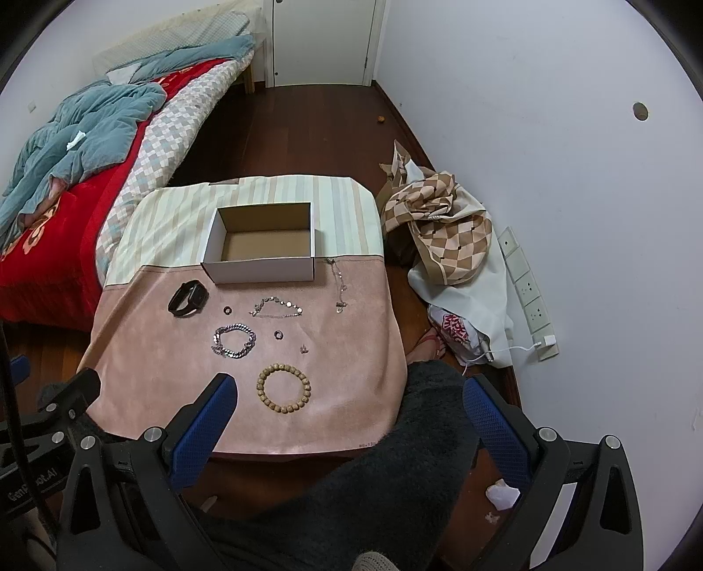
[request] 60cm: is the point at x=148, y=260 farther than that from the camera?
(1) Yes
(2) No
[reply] (2) No
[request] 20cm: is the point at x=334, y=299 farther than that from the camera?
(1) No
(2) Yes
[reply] (2) Yes
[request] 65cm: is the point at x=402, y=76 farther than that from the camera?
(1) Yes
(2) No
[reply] (1) Yes
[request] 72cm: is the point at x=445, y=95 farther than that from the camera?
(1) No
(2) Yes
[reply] (2) Yes
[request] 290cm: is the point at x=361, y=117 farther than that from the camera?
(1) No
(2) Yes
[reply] (1) No
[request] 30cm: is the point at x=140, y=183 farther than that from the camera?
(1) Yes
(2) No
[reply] (1) Yes
